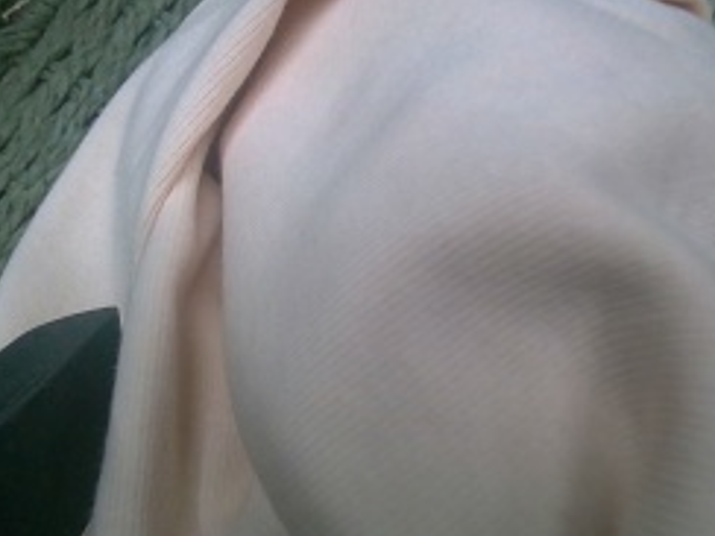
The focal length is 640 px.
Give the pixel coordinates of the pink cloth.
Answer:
(484,317)

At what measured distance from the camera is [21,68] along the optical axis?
14.6cm

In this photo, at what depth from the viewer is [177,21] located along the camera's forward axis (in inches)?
5.69

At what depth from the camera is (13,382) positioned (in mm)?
69

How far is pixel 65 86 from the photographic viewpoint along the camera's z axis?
0.14 metres

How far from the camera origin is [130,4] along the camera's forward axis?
14.8 centimetres
